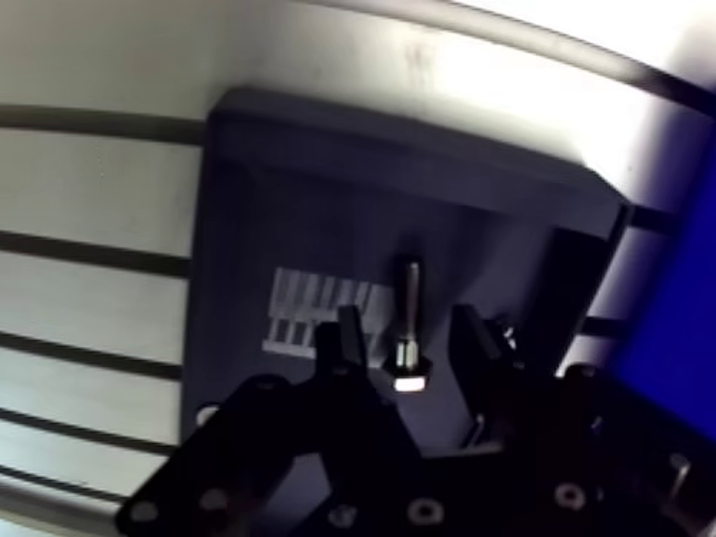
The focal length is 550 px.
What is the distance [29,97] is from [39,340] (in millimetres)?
106

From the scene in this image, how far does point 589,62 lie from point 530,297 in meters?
0.09

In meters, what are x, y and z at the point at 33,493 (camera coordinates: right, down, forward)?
(-0.182, 0.129, 0.253)

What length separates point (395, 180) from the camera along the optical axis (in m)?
0.14

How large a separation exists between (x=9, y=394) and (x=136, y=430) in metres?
0.07

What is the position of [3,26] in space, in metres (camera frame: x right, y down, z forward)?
(-0.113, -0.080, 0.138)

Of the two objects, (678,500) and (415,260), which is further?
(415,260)

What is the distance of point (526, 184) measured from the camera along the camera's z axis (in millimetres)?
147

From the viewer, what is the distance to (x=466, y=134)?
16.3 cm

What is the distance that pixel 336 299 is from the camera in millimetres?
188

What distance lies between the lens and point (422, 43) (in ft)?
0.51

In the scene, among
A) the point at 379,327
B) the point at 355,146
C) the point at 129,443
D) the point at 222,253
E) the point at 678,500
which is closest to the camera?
the point at 678,500

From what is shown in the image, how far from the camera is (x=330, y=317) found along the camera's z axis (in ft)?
0.63

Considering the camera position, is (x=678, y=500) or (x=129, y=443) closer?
(x=678, y=500)

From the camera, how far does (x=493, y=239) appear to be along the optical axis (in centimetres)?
18.1

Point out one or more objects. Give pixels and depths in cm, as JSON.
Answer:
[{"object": "dark tray", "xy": [266, 186], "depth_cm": 16.7}]

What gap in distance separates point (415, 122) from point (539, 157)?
0.04 m

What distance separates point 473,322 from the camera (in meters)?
0.16
